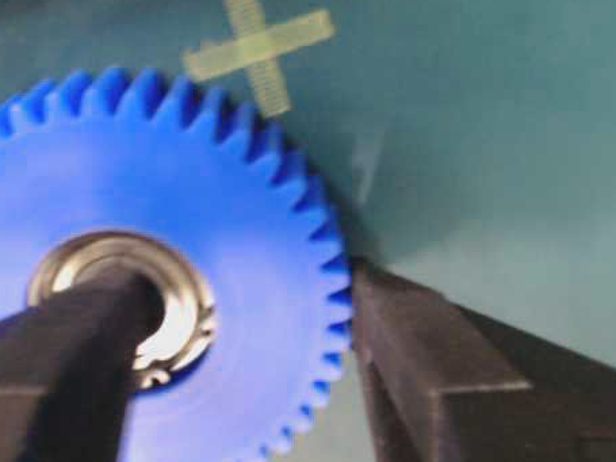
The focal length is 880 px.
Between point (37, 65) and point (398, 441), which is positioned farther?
point (37, 65)

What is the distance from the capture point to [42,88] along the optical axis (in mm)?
154

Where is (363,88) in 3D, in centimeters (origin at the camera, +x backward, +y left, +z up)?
(-16.2, -1.0, 2.6)

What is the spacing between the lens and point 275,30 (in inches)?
6.19

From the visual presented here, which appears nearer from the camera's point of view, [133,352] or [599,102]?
[133,352]

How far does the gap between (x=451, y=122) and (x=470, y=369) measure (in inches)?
3.03

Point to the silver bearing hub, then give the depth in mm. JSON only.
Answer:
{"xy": [184, 312], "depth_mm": 158}

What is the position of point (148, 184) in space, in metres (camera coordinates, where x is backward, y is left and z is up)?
(-0.148, 0.027, 0.008)

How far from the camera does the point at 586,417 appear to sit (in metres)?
0.084

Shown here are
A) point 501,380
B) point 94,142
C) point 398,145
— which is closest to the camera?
point 501,380

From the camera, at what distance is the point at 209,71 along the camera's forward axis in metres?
0.160

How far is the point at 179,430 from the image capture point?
166mm

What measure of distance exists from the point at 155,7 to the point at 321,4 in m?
0.029

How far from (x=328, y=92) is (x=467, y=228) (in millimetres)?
39

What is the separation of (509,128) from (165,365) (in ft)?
0.254

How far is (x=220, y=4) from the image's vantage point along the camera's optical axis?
0.509 ft

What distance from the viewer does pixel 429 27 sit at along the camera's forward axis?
158 mm

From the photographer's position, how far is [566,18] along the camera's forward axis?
0.519ft
